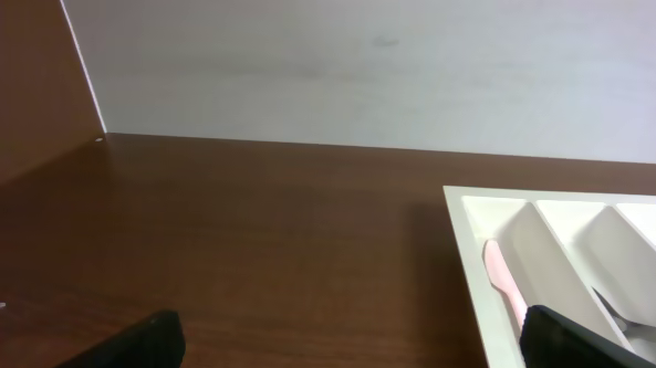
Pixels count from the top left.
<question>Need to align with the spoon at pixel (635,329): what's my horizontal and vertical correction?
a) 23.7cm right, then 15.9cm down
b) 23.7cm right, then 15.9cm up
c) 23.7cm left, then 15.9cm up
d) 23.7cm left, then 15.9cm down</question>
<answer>a)</answer>
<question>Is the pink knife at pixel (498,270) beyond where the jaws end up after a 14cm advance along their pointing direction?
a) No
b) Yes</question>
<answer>b)</answer>
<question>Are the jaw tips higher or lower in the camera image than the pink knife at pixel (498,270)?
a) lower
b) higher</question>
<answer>a)</answer>
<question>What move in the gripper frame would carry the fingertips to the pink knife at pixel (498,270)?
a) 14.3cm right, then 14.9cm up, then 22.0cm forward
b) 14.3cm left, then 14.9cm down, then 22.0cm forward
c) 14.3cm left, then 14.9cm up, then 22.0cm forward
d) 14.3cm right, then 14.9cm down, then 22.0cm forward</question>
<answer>d)</answer>
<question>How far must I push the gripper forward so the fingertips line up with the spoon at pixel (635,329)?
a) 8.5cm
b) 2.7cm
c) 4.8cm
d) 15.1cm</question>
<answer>d)</answer>
